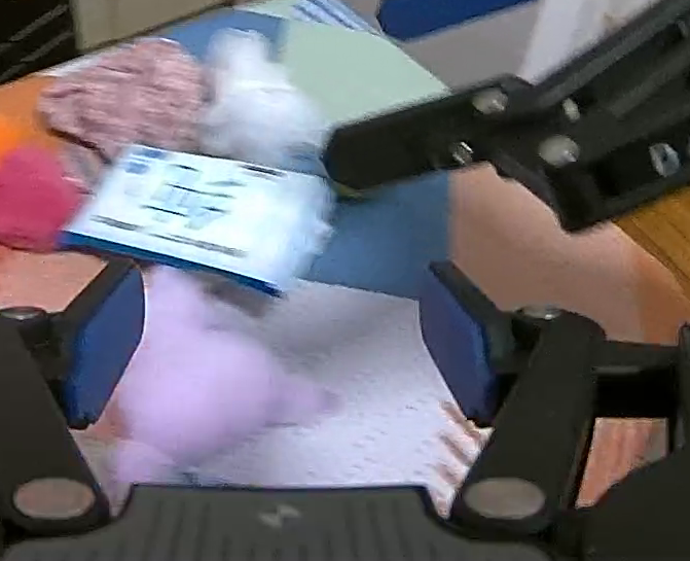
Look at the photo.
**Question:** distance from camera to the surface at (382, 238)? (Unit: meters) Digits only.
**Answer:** 0.449

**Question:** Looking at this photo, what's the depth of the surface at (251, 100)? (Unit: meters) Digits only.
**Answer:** 0.443

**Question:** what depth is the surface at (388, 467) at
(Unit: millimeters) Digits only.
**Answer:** 362

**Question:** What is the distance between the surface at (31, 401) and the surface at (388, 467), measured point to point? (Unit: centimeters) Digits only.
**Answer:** 29.5

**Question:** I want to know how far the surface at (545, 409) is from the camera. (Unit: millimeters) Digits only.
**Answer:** 83

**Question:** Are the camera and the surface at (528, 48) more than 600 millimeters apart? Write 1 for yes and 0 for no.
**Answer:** 1

